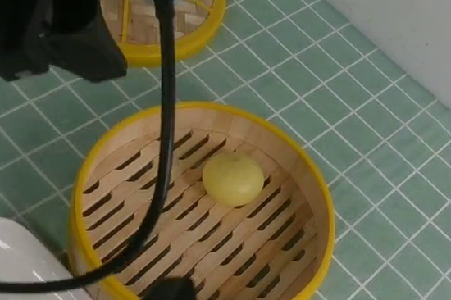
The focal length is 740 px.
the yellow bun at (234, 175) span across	2.1 inches
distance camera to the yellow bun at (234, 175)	25.8 inches
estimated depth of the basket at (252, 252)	25.8 inches
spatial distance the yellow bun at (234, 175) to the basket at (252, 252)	2.7 inches
